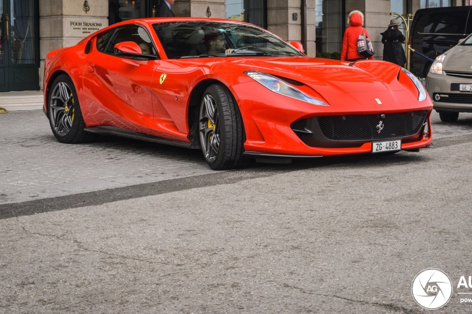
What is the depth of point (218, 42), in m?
8.422
